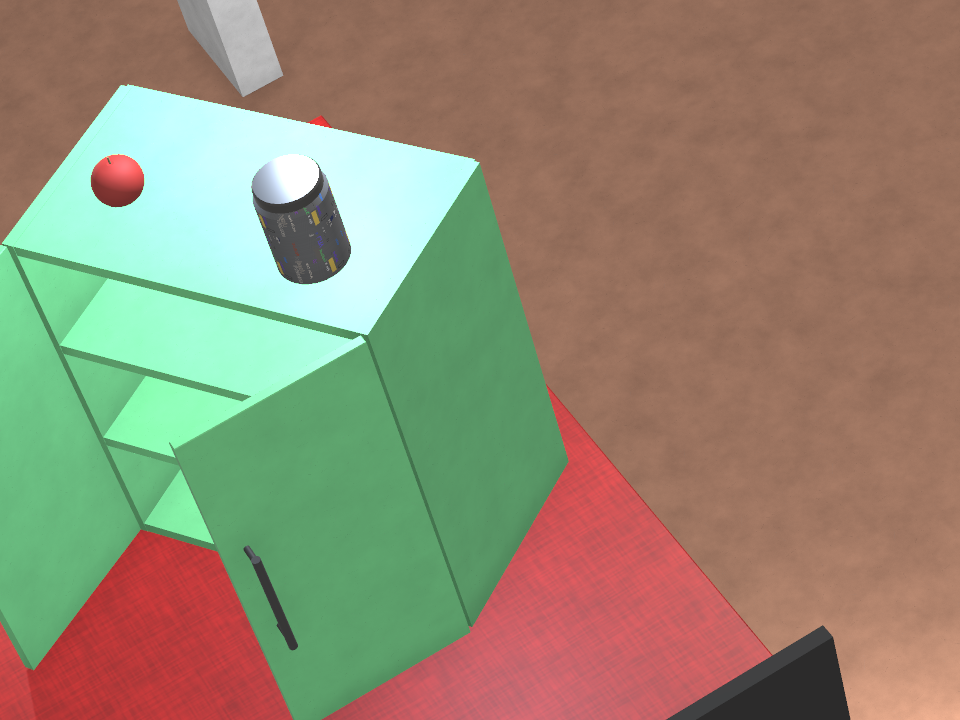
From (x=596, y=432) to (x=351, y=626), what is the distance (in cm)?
116.6

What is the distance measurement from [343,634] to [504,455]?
11.58 inches

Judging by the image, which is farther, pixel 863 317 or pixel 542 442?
pixel 863 317

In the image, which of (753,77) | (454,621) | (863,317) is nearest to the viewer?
(454,621)

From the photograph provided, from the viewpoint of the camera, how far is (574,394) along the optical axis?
15.331 ft

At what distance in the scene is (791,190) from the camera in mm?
4863

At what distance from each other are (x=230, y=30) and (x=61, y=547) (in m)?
1.68

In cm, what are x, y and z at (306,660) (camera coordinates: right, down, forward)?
(-20.1, 34.9, 350.8)

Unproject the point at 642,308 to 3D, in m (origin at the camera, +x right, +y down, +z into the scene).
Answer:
(0.256, -0.081, 4.762)

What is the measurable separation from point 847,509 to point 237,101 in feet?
4.80

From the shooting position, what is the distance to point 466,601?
3.60 m

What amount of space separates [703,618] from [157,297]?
2.467 feet

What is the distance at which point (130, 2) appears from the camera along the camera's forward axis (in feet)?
18.16

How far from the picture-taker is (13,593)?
11.980 feet

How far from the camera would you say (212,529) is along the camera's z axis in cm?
329.8

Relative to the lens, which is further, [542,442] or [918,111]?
[918,111]

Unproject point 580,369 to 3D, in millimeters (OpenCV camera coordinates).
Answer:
(156, 15, 4704)

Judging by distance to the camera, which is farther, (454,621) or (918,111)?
(918,111)

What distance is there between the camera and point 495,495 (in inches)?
142.14

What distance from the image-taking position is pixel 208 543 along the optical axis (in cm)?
379.3

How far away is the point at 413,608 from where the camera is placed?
3546mm

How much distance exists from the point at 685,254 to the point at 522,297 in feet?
0.88

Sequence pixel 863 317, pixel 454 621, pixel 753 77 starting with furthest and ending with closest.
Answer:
pixel 753 77 → pixel 863 317 → pixel 454 621
